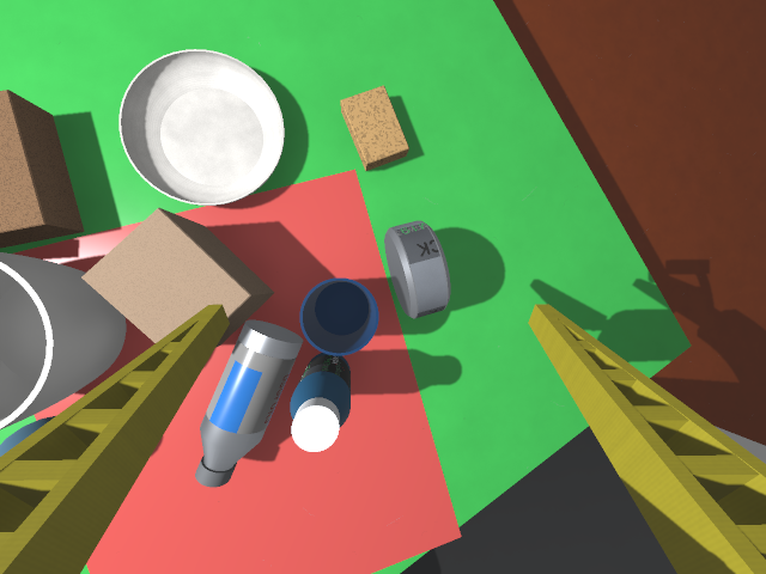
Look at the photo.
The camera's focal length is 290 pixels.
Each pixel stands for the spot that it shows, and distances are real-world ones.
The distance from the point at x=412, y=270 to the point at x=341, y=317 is 109 millimetres.
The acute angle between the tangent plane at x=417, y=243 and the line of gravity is 61 degrees.
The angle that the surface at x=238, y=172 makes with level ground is 2 degrees.
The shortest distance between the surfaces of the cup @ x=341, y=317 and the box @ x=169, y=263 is 39 millimetres.
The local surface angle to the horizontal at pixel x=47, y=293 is 89 degrees.
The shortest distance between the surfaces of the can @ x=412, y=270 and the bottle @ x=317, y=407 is 75 millimetres.
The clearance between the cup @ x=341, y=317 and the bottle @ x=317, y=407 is 16 millimetres.
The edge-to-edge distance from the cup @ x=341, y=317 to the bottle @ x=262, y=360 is 16 millimetres.
